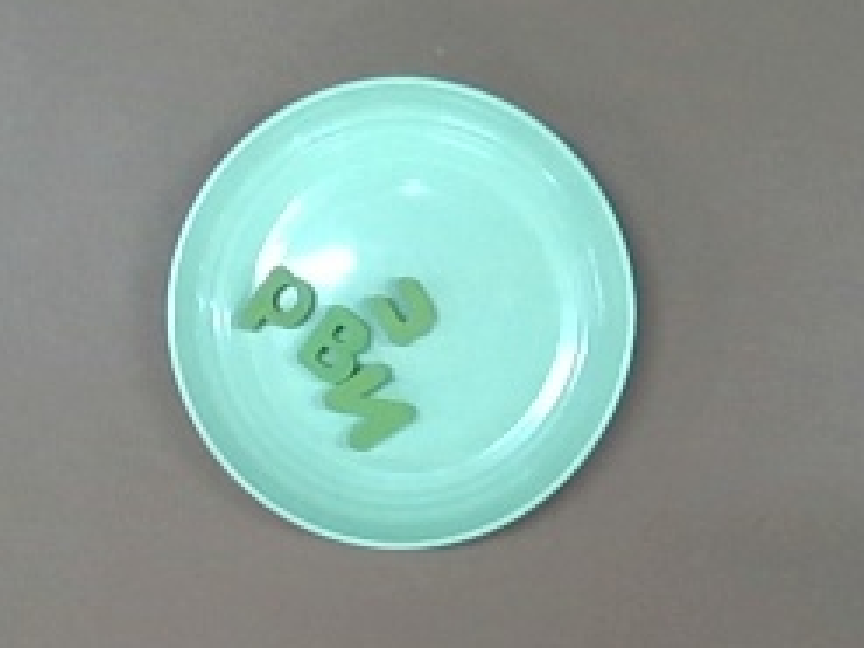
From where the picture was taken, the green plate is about 0.594 metres away.
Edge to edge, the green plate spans 0.200 metres.
